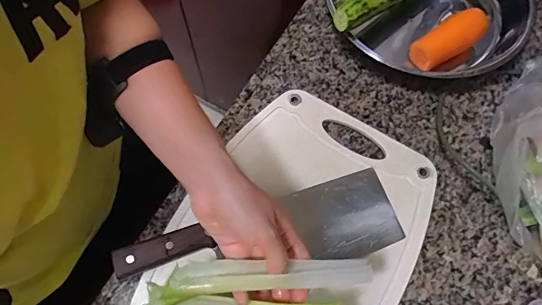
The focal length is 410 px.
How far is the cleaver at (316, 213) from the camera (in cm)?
45.4
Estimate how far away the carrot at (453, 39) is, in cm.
55.3
